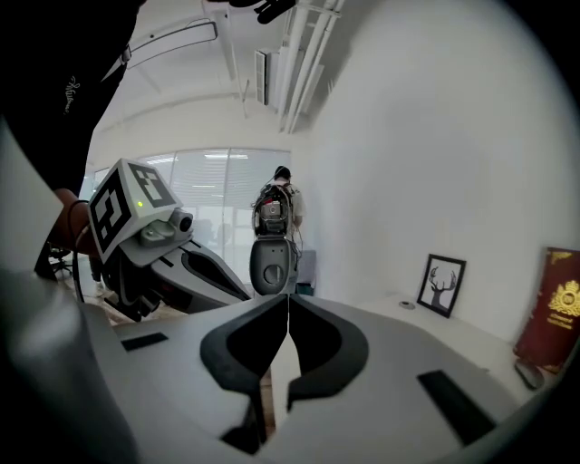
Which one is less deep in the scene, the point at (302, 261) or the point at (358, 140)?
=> The point at (358, 140)
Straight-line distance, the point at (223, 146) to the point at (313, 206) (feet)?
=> 6.3 feet
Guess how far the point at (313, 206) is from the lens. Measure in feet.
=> 6.3 feet
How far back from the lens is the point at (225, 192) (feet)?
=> 7.0 feet
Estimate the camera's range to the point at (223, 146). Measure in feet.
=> 6.9 feet
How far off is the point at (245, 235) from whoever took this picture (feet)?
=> 7.3 feet
